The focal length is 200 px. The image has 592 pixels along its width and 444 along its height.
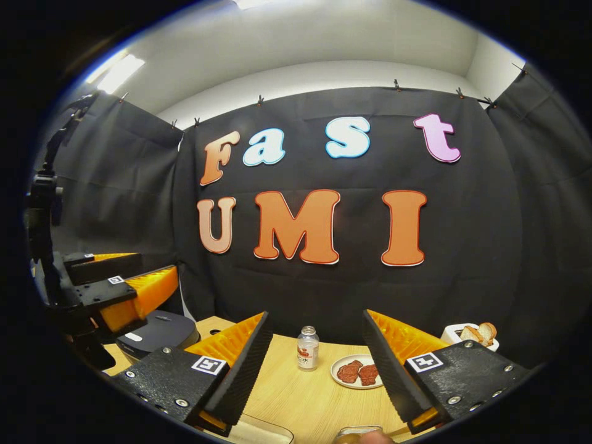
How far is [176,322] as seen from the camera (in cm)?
40.4

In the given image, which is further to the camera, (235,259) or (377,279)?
(235,259)

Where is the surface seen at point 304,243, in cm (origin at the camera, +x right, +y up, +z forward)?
(3.1, -9.4, 74.6)

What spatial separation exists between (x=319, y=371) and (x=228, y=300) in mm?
593

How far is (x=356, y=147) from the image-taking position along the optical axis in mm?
708

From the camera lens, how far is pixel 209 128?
3.366 feet

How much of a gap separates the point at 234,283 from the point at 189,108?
4.347 feet

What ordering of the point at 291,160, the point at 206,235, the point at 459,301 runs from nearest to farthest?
the point at 459,301 < the point at 291,160 < the point at 206,235

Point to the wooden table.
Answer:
[312,394]

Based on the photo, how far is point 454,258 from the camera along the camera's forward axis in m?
0.533

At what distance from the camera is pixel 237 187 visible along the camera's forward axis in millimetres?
891

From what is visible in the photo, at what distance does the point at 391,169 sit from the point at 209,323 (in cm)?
108.1

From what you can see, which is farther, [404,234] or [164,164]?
[164,164]

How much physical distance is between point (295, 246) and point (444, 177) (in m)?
0.659

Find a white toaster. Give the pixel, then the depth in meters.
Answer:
(452, 330), 0.346 meters

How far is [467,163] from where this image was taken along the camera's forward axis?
531mm

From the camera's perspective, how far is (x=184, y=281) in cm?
100.8

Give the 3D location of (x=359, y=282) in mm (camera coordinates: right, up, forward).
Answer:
(225, -249, 655)

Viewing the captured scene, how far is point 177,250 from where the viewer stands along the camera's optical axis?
1019 mm
